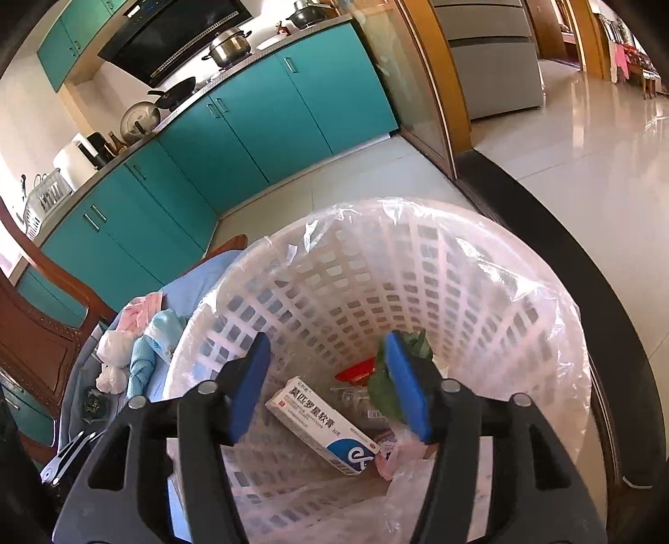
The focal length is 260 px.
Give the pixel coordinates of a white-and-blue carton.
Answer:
[322,423]

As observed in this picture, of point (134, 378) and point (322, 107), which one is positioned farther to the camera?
point (322, 107)

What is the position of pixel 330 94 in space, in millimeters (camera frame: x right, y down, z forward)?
(-5, -956, 1152)

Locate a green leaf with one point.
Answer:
[389,389]

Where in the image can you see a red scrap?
[355,370]

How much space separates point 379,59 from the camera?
0.957 metres

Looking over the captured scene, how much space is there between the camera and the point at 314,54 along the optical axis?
972mm

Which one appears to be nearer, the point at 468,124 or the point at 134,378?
the point at 134,378

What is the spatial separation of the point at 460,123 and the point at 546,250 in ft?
2.354

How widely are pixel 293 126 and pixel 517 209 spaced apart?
46.66 inches

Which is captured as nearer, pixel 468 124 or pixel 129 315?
pixel 129 315

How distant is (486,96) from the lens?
0.982m

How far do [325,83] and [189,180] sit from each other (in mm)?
1004

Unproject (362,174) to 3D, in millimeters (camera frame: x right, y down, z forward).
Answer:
(159, -498, 1239)

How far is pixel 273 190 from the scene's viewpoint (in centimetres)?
155.0

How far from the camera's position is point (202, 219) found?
1.422 meters

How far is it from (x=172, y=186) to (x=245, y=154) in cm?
47.2

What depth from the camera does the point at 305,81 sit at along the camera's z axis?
108.4cm

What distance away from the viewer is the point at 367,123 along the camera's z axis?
1300 millimetres

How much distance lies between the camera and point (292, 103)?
1.169 m
